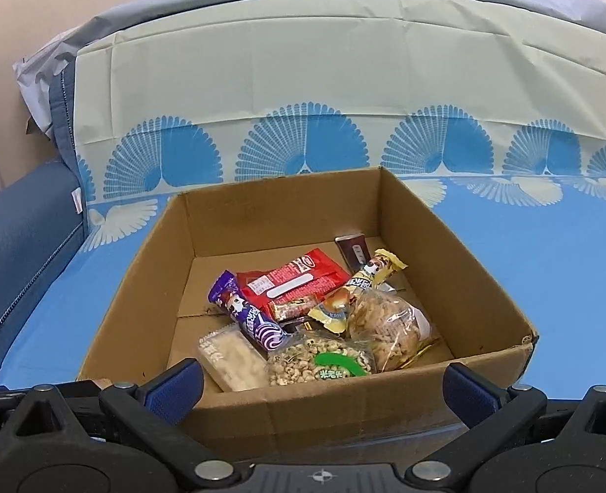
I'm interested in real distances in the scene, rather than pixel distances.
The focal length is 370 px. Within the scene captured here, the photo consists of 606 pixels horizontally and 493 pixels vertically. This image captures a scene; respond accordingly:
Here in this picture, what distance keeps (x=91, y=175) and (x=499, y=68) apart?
3.071 feet

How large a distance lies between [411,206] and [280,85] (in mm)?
453

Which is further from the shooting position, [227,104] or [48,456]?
[227,104]

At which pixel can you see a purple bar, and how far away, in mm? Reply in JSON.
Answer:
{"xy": [248, 314], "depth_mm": 339}

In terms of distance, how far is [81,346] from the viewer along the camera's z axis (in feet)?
1.291

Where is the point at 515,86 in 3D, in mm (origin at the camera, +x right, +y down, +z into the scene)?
(484, -383, 695)

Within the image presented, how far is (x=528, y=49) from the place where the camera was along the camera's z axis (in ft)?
2.185

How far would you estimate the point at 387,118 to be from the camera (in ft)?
2.365

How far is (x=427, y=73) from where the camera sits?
69.3 cm

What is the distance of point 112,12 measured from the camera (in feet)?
2.047

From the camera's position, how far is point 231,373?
0.914 feet

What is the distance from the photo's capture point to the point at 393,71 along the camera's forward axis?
69.2 centimetres

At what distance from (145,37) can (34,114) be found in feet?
1.071

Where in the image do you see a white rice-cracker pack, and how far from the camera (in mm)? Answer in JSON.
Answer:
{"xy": [233, 358], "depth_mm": 293}

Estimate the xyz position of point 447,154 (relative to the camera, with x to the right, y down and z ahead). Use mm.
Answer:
(312, -206, 747)

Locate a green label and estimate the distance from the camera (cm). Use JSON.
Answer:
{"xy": [324, 360], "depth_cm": 24.7}

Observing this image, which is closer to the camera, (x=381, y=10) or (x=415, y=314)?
(x=415, y=314)

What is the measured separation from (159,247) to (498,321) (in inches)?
12.84

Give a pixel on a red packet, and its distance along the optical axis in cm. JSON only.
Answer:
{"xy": [295, 282], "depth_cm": 40.1}

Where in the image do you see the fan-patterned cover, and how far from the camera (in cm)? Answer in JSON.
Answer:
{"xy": [327, 94], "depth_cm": 70.3}

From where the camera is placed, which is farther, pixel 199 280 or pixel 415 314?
pixel 199 280

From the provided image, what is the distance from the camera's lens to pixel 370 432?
7.32 inches

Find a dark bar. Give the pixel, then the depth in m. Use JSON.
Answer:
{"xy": [352, 249], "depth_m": 0.457}
